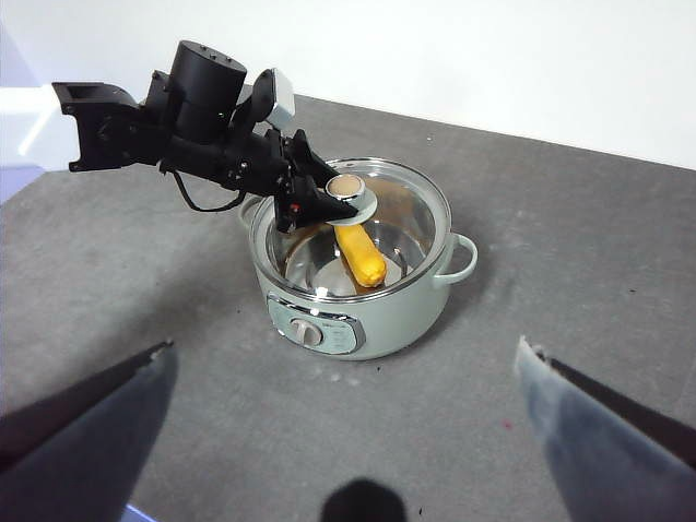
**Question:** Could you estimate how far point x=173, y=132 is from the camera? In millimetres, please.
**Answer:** I'd estimate 427 millimetres.

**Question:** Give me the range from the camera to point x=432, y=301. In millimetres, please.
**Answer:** Roughly 560 millimetres from the viewpoint.

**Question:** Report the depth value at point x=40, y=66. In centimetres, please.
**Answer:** The depth is 129.5 centimetres.

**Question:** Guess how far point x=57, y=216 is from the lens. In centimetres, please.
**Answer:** Roughly 84.4 centimetres.

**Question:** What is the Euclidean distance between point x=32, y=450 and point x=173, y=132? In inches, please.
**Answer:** Somewhere around 15.4 inches.

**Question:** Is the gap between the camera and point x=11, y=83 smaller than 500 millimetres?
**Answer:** nope

